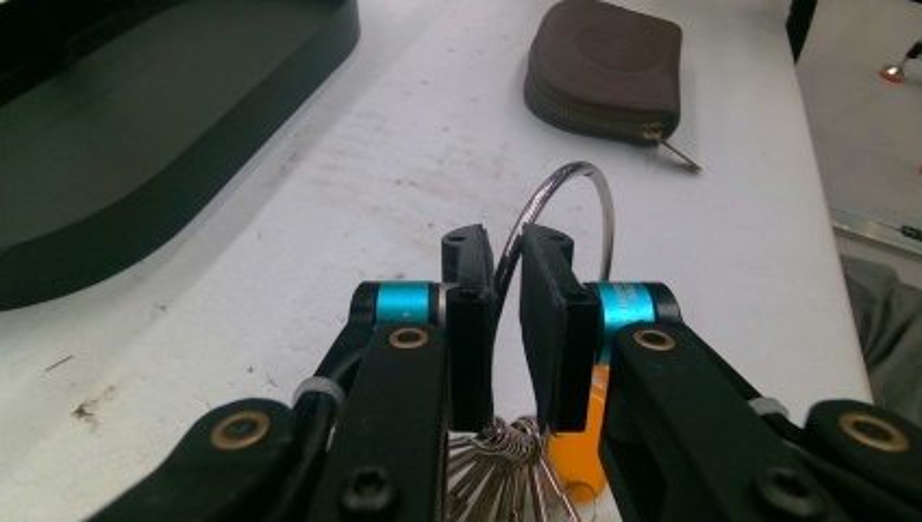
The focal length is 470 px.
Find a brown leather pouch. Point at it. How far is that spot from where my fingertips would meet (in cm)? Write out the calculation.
Where the fingertips would meet: at (504, 287), depth ~ 11.2 cm
Brown leather pouch: at (605, 48), depth ~ 26.6 cm
Ahead = object depth - fingertip depth = 26.6 - 11.2 = 15.4 cm
Right of the fingertips ~ 7.2 cm
Down from the fingertips ~ -12.6 cm
Straight-line distance = sqrt(ahead**2 + right**2 + down**2) = sqrt(15.4**2 + 7.2**2 + (-12.6)**2) = 21.2 cm
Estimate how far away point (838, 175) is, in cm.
123.9
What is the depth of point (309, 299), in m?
0.183
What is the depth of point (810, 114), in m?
1.413
